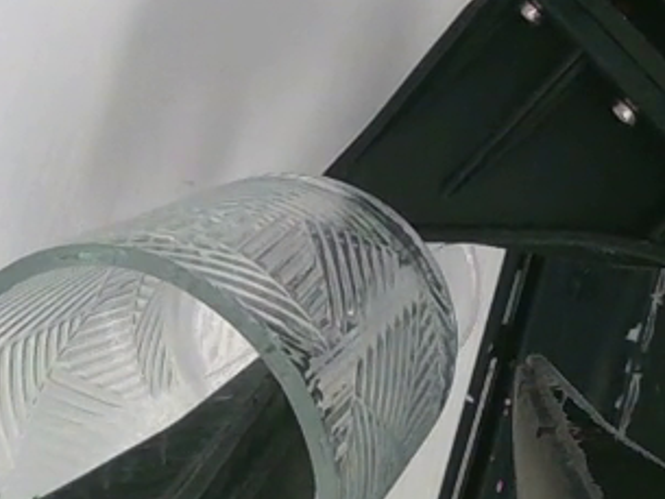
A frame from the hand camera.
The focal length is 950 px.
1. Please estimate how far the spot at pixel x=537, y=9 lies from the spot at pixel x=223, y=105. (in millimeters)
181
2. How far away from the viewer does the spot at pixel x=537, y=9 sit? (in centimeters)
19.6
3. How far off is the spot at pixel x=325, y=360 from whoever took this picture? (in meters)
0.139
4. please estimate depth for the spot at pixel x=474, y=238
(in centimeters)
21.4
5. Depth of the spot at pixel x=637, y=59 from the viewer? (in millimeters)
182
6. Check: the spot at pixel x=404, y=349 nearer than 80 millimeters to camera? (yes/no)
No
